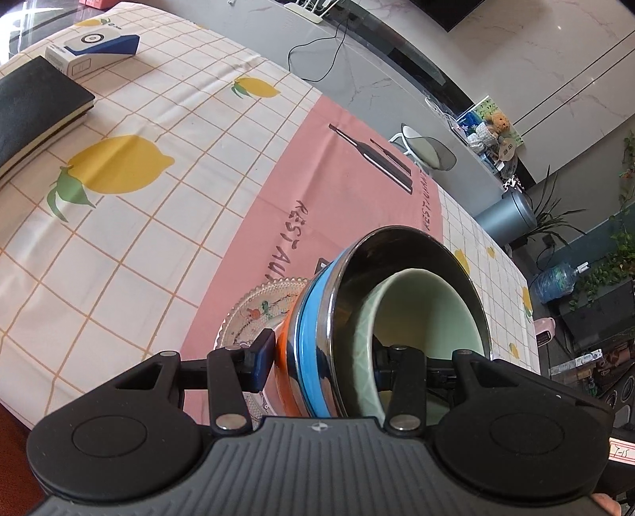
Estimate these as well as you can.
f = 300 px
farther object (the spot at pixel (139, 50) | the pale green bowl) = spot at pixel (139, 50)
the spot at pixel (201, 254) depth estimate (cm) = 22.3
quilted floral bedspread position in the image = not in this picture
